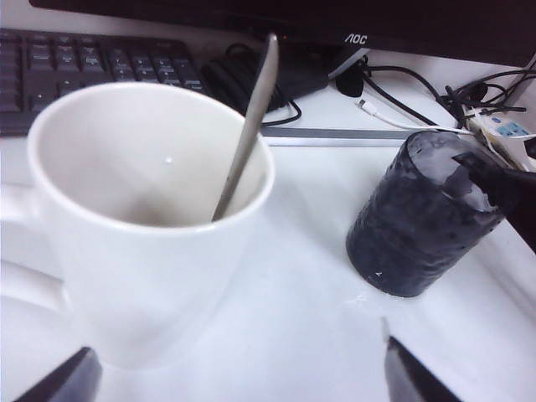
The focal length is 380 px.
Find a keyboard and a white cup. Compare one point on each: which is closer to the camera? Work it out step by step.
Keyboard: pixel (45, 66), depth ≈ 31.1 cm
White cup: pixel (131, 158), depth ≈ 17.9 cm
Comparison: 17.9 < 31.1
Closer: white cup
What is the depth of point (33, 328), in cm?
19.8
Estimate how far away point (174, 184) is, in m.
0.195
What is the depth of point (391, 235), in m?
0.241
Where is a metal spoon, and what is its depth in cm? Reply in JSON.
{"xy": [265, 84], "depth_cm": 13.8}
